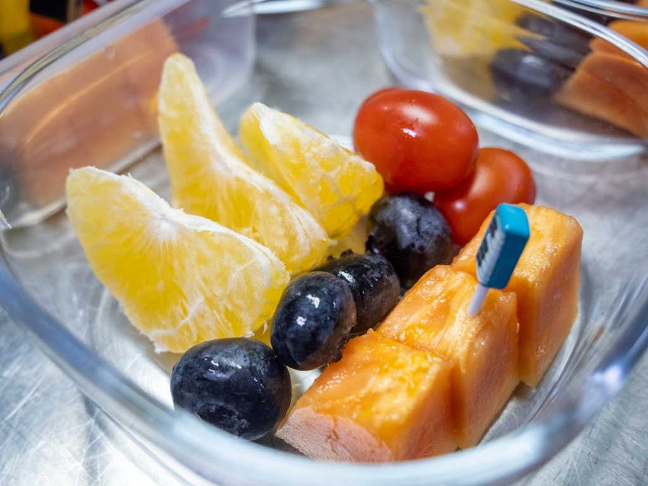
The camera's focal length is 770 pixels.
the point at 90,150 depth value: 19.5 cm.
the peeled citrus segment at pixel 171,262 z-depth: 15.2 cm.
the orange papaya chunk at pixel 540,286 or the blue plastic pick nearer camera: The blue plastic pick.
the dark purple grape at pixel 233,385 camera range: 13.3 cm.
